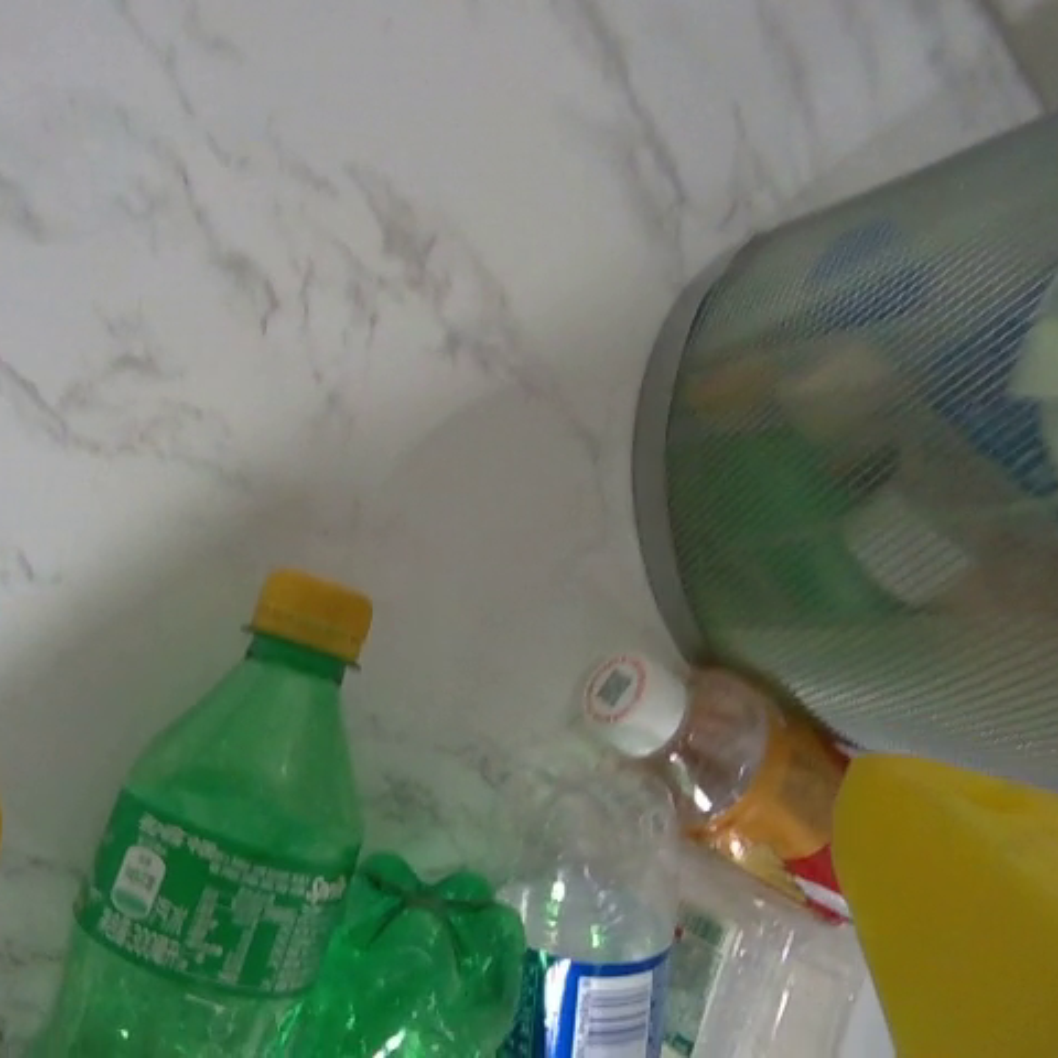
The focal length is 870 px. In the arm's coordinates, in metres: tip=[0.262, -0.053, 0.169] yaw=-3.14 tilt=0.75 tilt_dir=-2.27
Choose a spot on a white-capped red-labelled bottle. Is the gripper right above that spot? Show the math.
White-capped red-labelled bottle: pixel (728, 761)
Going straight down, the gripper lands at: (110, 649)
Offset right in the image ≈ 0.180 m
Offset up in the image ≈ -0.038 m
Image right, in the arm's axes = (cos(yaw), sin(yaw)) = (cos(-3.14), sin(-3.14)) = (-1.000, -0.002)
Image up, in the arm's axes = (-sin(yaw), cos(yaw)) = (0.002, -1.000)
Move = offset right · image right + offset up · image up = 0.180 · (-1.000, -0.002) + (-0.038) · (0.002, -1.000) = (-0.180, 0.038) m
New position = tip + move = (0.262, -0.053) + (-0.180, 0.038) = (0.082, -0.015) m
Distance to move = √((-0.180)² + 0.038²) = 0.184 m
Lined up (within 0.02 m)? 0.184 ≥ 0.02, so no
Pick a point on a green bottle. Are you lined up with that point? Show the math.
Green bottle: pixel (232, 858)
Going straight down, the gripper lands at: (110, 649)
Offset right in the image ≈ 0.014 m
Offset up in the image ≈ -0.040 m
Image right, in the arm's axes = (cos(yaw), sin(yaw)) = (cos(-3.14), sin(-3.14)) = (-1.000, -0.002)
Image up, in the arm's axes = (-sin(yaw), cos(yaw)) = (0.002, -1.000)
Move = offset right · image right + offset up · image up = 0.014 · (-1.000, -0.002) + (-0.040) · (0.002, -1.000) = (-0.014, 0.040) m
New position = tip + move = (0.262, -0.053) + (-0.014, 0.040) = (0.248, -0.013) m
Distance to move = √((-0.014)² + 0.040²) = 0.042 m
Lined up (within 0.02 m)? 0.042 ≥ 0.02, so no
